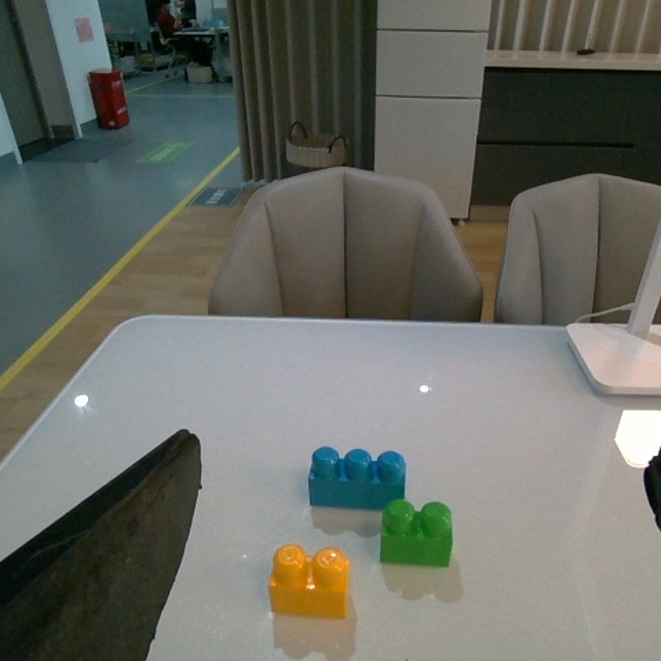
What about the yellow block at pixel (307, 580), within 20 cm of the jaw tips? No.
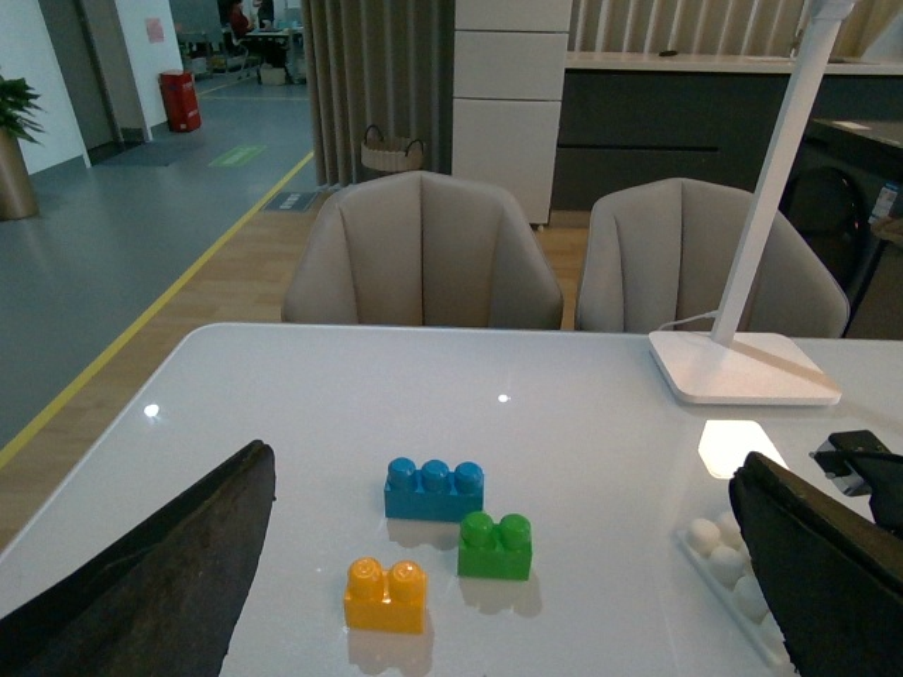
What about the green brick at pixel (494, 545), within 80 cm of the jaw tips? Yes.
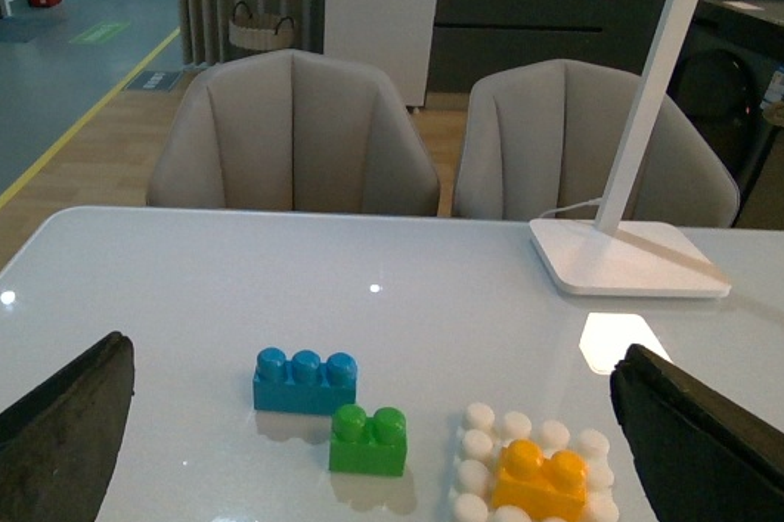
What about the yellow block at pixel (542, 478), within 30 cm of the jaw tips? No.
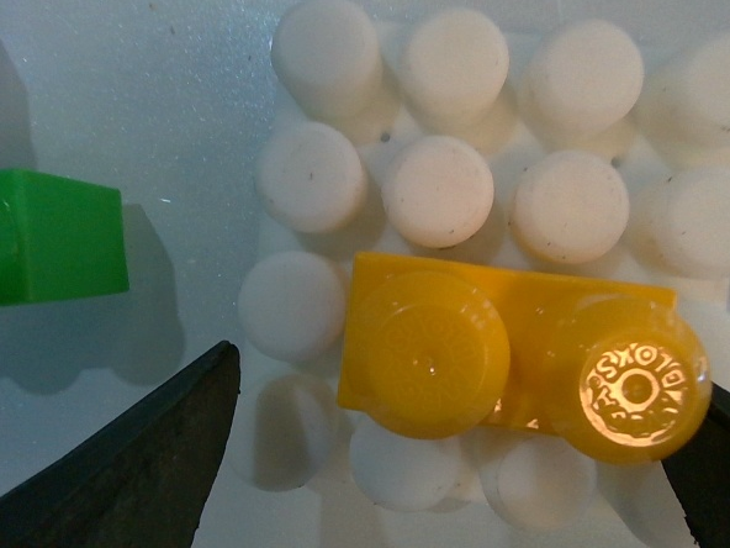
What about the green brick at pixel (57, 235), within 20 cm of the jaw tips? Yes.
